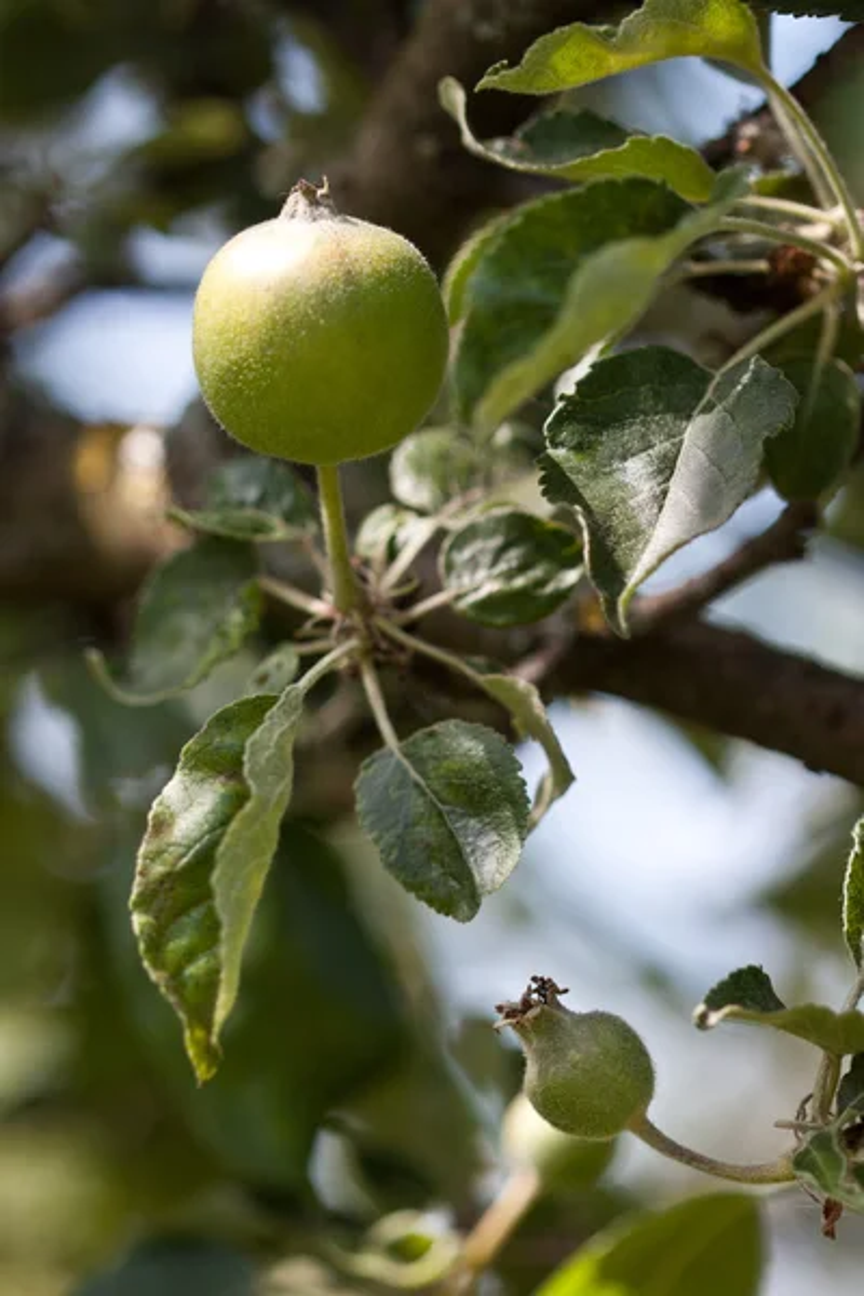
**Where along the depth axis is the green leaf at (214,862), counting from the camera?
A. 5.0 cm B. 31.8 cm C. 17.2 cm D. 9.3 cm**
B.

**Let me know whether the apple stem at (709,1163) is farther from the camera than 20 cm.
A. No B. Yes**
B.

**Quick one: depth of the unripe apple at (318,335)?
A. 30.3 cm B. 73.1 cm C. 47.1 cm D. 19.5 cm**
A.

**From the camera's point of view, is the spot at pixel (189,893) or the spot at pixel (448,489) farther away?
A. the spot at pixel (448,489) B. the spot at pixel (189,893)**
A.

